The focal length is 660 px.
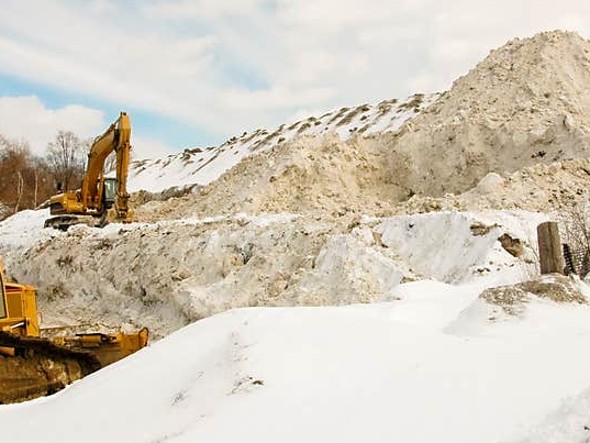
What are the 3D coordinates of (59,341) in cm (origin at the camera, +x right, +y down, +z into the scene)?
(-357, 182, 996)

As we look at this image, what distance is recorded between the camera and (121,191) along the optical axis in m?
18.7

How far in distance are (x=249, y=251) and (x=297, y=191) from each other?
4.29m

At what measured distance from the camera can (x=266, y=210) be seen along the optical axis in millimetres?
17460

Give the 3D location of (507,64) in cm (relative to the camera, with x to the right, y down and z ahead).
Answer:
(734, -541, 2337)

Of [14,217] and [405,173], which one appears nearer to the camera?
[405,173]

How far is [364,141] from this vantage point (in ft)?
68.8

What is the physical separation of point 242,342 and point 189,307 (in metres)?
7.64

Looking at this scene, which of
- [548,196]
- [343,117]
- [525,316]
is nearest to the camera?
[525,316]

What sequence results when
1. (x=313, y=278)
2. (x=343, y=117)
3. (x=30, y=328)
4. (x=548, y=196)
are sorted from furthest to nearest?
(x=343, y=117) > (x=548, y=196) > (x=313, y=278) > (x=30, y=328)

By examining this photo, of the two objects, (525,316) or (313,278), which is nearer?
(525,316)

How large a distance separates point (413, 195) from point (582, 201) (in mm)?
5435

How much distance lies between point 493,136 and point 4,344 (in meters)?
14.6

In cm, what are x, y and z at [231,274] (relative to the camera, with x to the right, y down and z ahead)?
(-134, 112, 1390)

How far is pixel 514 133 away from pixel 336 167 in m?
5.03

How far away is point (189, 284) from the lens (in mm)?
14148

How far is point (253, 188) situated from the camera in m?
18.5

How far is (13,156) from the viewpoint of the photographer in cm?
4596

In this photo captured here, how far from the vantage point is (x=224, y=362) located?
5816mm

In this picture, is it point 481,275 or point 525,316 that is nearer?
point 525,316

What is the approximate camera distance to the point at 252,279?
529 inches

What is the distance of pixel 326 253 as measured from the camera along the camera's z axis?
12972mm

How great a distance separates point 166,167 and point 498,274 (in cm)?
4659
